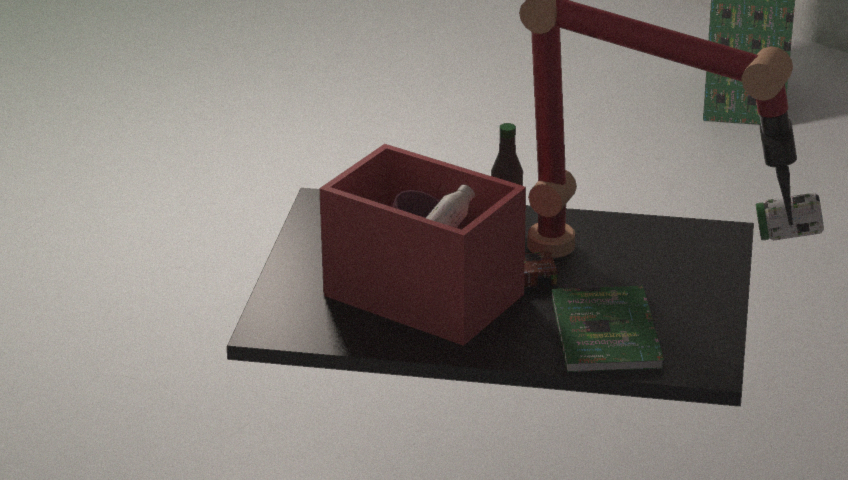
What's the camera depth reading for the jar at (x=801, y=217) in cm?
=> roughly 354 cm
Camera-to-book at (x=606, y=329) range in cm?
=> roughly 355 cm
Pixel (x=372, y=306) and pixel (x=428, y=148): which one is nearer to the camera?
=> pixel (x=372, y=306)
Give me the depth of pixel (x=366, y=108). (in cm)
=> roughly 573 cm
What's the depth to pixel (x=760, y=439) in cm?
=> roughly 436 cm
